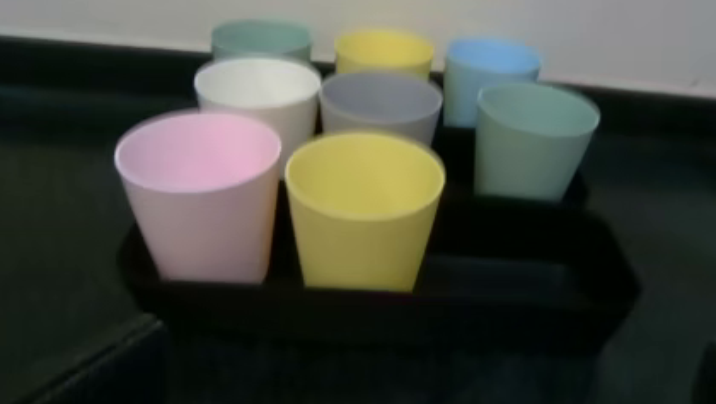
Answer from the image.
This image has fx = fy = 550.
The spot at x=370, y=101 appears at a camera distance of 38.2 cm.
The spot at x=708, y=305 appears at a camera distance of 34.3 cm.
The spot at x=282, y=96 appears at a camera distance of 37.8 cm.
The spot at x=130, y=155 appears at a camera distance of 27.4 cm.
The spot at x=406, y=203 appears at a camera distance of 30.6 cm.
